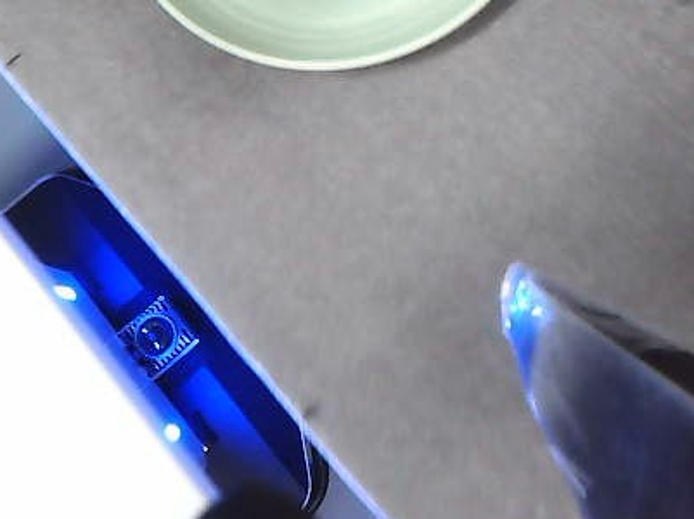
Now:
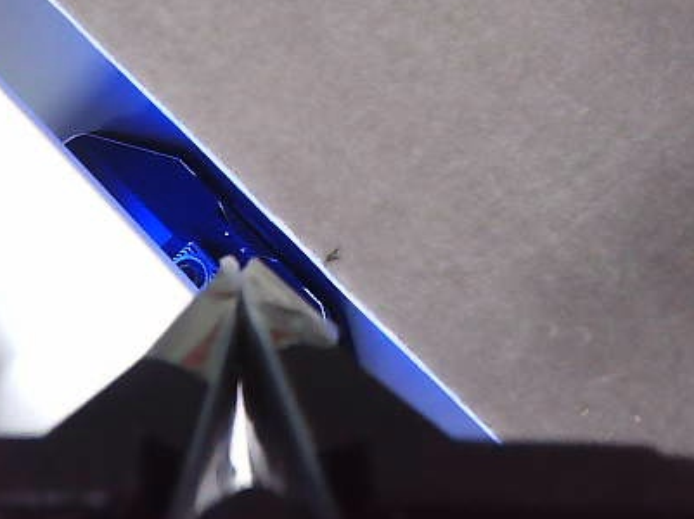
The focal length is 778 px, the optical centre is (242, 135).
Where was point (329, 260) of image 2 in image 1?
[307, 415]
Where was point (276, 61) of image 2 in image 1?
[265, 193]
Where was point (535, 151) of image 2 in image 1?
hidden
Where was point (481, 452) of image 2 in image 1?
on the gripper
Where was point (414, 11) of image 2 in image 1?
[416, 152]
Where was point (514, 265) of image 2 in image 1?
[505, 440]
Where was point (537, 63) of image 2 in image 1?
[542, 222]
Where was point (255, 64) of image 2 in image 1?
[243, 194]
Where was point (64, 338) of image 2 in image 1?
[17, 480]
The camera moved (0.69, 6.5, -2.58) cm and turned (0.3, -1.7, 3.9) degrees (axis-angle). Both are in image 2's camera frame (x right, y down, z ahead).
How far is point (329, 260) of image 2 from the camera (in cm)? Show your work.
Same point in image 1: (307, 415)
Lens distortion: small
Without the rotation = (307, 415) rotated by (-0.3, 1.7, -3.9) degrees = (350, 415)
Parallax in y = 415 - 260 = 155 px
Pixels from centre = 415 - 135 = 280 px
Depth = (focal length * move down - pixels from centre * move ahead) / parallax = (778 * 6.5 - 280 * (-2.58)) / 155 = (5057 - (-722.4)) / 155 = 5779.4 / 155 = 37.3 cm
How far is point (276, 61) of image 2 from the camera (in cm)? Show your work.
Same point in image 1: (265, 193)
Lens distortion: small
Without the rotation = (265, 193) rotated by (-0.3, 1.7, -3.9) degrees = (292, 195)
Parallax in y = 195 - 61 = 134 px
Pixels from centre = 195 - 135 = 60 px
Depth = (focal length * move down - pixels from centre * move ahead) / parallax = (778 * 6.5 - 60 * (-2.58)) / 134 = (5057 - (-154.8)) / 134 = 5211.8 / 134 = 38.9 cm
